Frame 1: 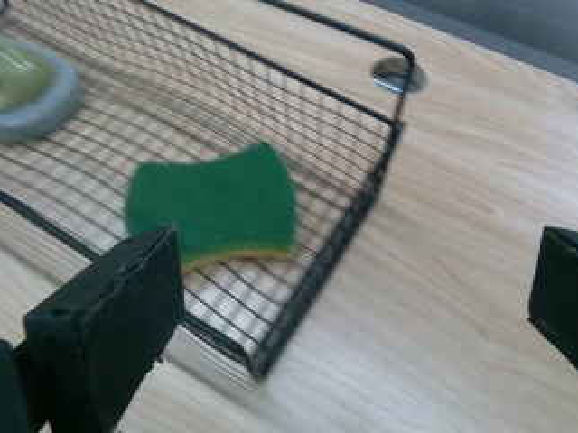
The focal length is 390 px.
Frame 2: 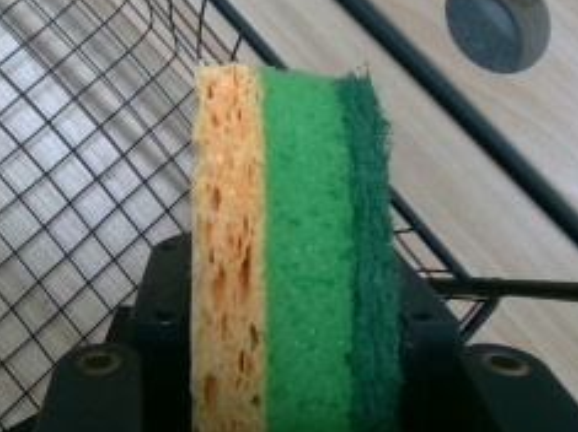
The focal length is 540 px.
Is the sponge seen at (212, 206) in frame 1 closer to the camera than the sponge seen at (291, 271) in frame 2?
No.
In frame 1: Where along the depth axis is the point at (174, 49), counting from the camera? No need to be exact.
349 millimeters.
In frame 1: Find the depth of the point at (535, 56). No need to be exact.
1296 millimeters.
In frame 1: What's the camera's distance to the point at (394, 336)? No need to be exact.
224 millimeters.
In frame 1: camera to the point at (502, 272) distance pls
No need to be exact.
243 millimeters.
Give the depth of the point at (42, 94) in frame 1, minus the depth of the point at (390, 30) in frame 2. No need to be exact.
204 millimeters.
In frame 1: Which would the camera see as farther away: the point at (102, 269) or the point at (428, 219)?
The point at (428, 219).
